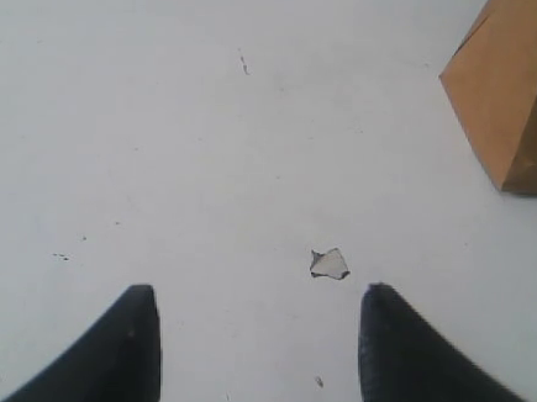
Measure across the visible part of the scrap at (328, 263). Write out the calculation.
Physical size ≈ 1.9 cm
Edges: (311, 263), (346, 263)
Size in pixels = 346 − 311 = 35 px
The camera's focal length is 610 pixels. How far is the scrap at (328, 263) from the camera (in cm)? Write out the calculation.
Depth = focal length × physical size ÷ size in pixels = 610 × 1.9 ÷ 35 = 33.1 cm
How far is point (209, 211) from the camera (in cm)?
37.2
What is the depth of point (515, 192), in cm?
39.5
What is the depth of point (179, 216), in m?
0.368
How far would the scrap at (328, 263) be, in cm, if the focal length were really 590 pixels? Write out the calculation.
Depth = focal length × physical size ÷ size in pixels = 590 × 1.9 ÷ 35 = 32.0 cm
